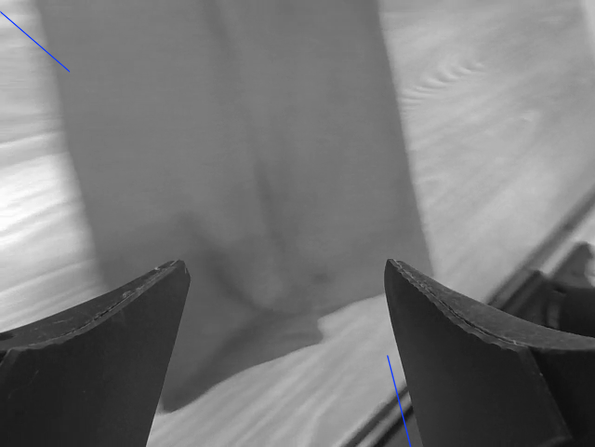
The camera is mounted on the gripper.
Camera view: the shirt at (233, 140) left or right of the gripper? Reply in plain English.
Hmm, left.
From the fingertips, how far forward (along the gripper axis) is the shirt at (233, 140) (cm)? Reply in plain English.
It's 8.0 centimeters.
